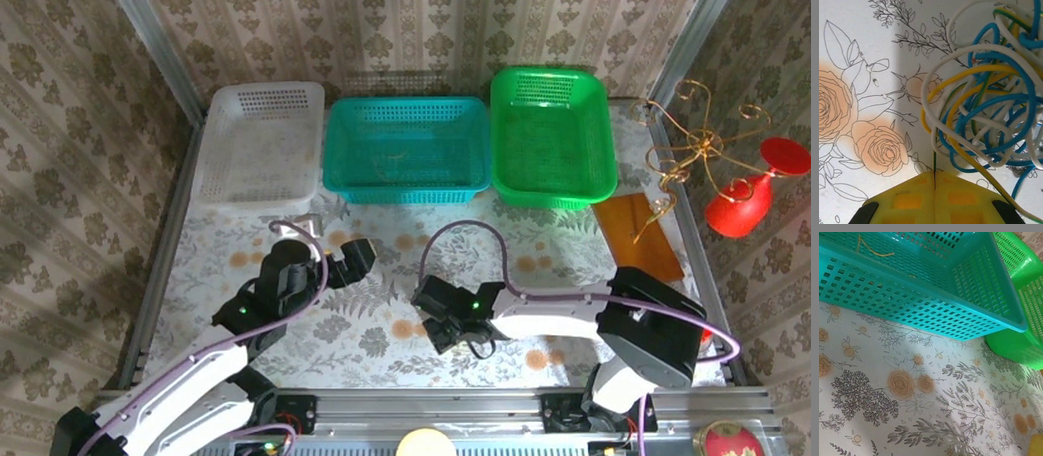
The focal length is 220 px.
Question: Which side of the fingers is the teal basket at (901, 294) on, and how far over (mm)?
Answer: left: 17

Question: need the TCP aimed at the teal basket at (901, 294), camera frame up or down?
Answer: up

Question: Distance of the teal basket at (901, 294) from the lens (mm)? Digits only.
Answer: 250

